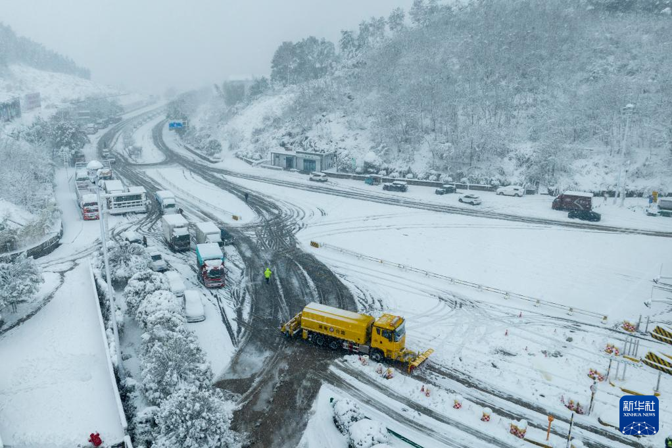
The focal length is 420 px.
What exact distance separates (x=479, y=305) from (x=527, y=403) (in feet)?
31.9

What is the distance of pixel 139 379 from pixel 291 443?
27.3 feet

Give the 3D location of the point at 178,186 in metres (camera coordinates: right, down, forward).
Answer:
(-23.04, -5.48, 60.72)

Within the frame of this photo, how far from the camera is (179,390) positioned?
15414 mm

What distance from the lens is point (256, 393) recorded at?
19.5 metres

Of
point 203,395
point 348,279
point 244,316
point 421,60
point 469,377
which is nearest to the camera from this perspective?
point 203,395

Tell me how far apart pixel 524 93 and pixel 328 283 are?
58709 mm

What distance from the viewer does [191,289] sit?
29531mm

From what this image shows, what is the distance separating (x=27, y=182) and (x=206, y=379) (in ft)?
136

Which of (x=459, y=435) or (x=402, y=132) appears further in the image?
(x=402, y=132)

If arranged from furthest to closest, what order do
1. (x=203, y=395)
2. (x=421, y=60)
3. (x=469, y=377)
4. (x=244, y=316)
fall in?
(x=421, y=60) → (x=244, y=316) → (x=469, y=377) → (x=203, y=395)

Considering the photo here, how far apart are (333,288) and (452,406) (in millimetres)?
13675

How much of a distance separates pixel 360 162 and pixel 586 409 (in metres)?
55.5

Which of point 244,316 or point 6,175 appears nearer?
point 244,316

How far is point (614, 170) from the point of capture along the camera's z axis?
55.5 m

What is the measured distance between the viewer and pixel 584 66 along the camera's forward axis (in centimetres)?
7056

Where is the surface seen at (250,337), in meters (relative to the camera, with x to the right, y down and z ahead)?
(-5.03, 6.63, 24.33)

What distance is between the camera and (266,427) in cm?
1745

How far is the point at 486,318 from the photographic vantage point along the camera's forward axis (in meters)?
26.5

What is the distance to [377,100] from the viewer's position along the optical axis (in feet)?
247

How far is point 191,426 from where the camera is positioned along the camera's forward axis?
46.7ft

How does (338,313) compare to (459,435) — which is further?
(338,313)

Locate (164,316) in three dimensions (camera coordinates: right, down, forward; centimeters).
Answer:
(-891, 481, 2152)
